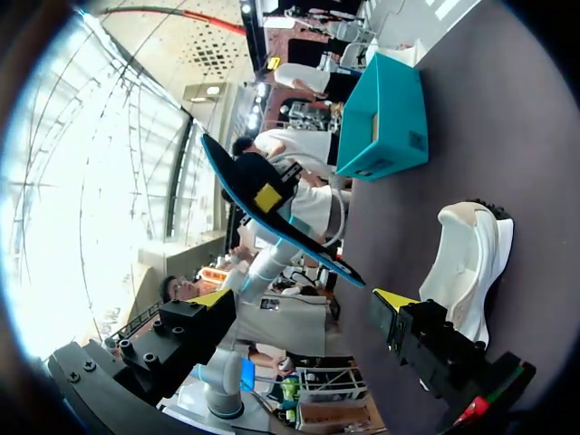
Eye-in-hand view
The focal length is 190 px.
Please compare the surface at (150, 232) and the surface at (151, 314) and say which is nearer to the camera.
the surface at (151, 314)
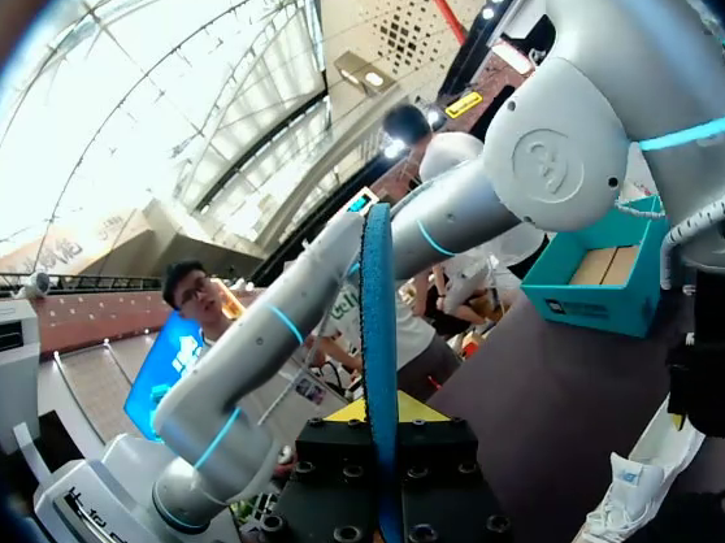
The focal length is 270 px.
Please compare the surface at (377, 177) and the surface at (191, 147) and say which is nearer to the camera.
the surface at (191, 147)
